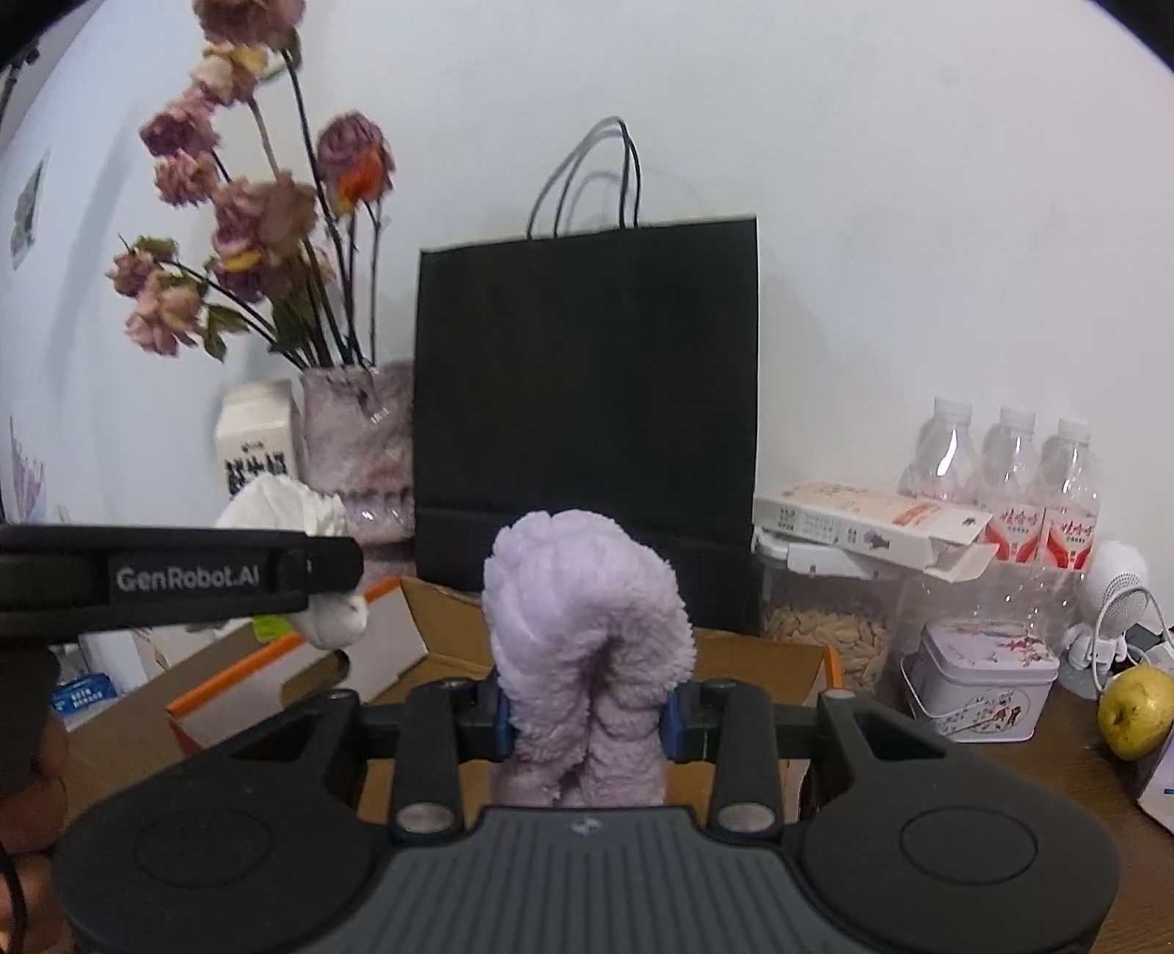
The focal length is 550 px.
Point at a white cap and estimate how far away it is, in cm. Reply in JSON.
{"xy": [955, 412], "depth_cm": 34.0}
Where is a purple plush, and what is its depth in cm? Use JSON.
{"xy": [585, 610], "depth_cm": 9.5}
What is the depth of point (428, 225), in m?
0.457
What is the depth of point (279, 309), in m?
0.390
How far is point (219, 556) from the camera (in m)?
0.088
